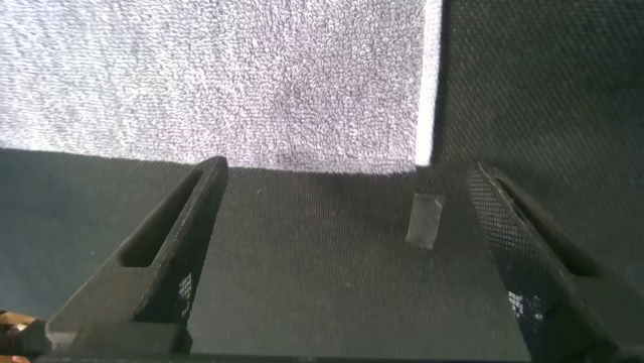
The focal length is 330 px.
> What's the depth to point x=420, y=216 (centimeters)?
15.9 centimeters
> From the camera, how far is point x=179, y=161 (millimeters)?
170 millimeters
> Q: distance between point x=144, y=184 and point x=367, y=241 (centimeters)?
13.6 centimeters
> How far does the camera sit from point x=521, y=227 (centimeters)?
9.1 centimeters
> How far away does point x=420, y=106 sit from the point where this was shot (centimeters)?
13.0 centimeters
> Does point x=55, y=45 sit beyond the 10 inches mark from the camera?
no
